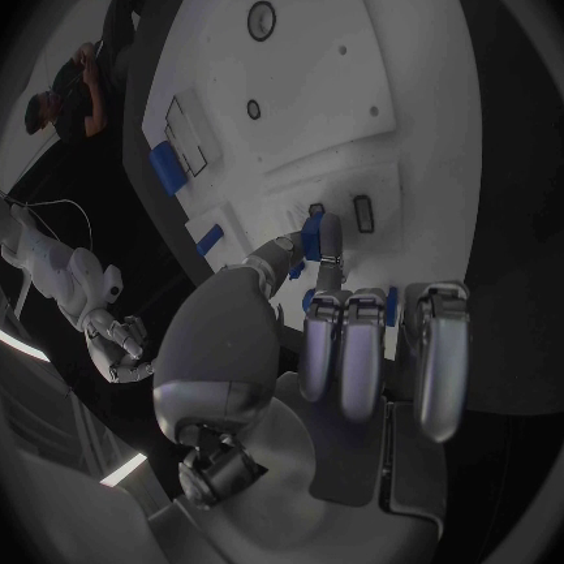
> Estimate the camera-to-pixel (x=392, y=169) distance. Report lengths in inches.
3.2
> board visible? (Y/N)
Y.
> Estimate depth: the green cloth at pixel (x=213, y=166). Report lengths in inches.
No green cloth in this image.
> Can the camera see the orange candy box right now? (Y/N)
N.
